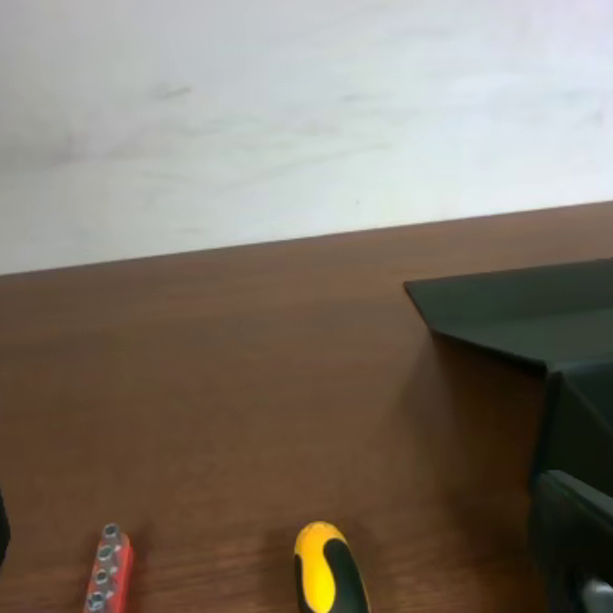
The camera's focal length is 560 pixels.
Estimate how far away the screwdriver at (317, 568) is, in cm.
24.8
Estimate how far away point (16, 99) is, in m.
0.546
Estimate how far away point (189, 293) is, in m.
0.550
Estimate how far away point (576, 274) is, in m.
0.504
